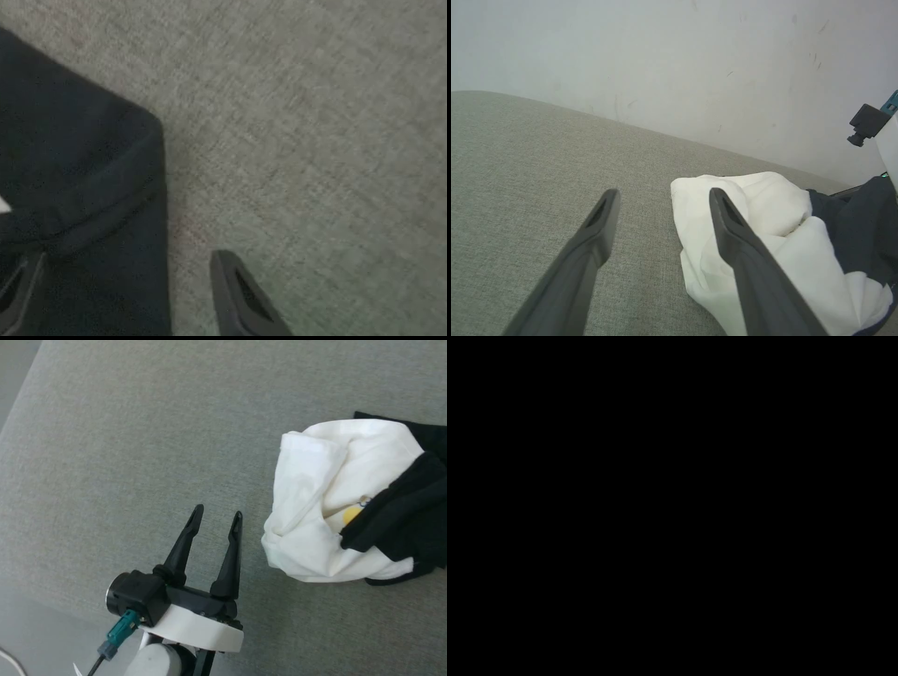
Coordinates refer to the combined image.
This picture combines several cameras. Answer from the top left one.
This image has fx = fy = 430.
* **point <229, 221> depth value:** 119 mm
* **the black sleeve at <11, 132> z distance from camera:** 102 mm
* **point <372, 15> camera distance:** 139 mm
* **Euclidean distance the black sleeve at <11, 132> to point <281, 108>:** 73 mm
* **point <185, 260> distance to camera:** 117 mm
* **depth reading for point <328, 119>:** 130 mm
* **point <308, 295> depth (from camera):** 120 mm
